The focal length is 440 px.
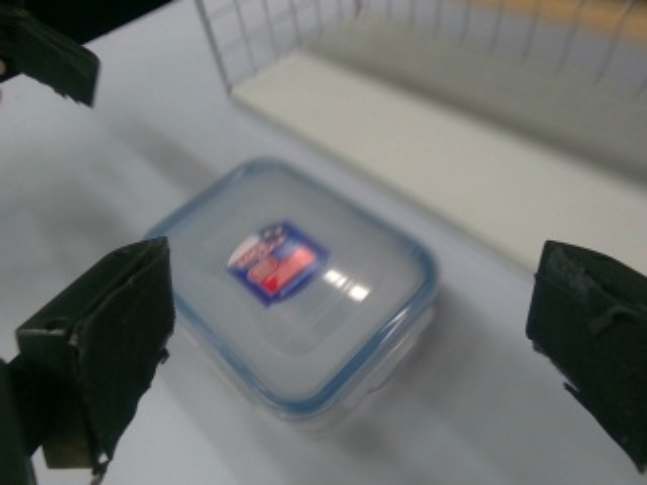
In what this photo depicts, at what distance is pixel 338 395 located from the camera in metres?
0.15

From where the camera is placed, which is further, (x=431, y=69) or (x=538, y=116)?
(x=431, y=69)

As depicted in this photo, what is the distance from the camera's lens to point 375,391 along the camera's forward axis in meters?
0.20

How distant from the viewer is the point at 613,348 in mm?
72

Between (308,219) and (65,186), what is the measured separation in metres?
0.22

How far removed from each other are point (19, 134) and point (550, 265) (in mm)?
441

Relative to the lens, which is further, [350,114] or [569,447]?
[350,114]

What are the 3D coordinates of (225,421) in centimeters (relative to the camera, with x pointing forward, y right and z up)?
(19.8, -4.5, -8.2)

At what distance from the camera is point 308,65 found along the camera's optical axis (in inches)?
13.97

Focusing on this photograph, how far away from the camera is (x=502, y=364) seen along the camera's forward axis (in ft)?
0.65

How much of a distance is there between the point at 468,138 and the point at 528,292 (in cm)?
10.5

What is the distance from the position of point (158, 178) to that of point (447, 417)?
0.24 meters

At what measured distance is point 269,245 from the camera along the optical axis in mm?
193

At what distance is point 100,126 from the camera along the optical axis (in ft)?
1.21

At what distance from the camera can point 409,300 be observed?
171 millimetres

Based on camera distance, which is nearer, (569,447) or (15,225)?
(569,447)

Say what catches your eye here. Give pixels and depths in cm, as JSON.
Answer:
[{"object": "container", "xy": [302, 281], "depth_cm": 18.0}]

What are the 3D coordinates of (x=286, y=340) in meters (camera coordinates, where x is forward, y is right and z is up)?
(0.166, -0.014, -0.037)
